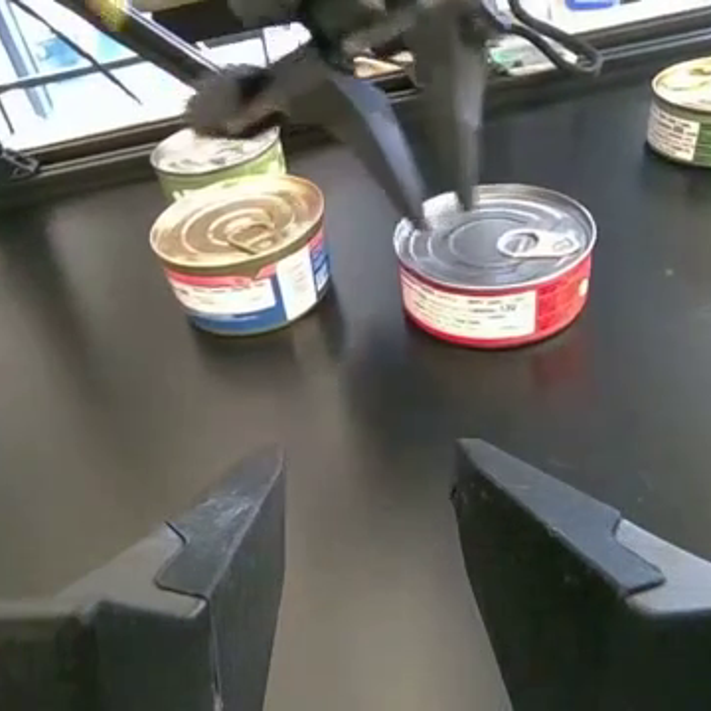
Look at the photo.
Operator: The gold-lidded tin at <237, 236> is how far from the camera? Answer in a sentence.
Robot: The range from the camera to the gold-lidded tin at <237, 236> is 30.0 cm.
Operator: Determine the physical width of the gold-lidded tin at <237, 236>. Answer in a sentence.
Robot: From the image, the width of the gold-lidded tin at <237, 236> is estimated at 7.5 cm.
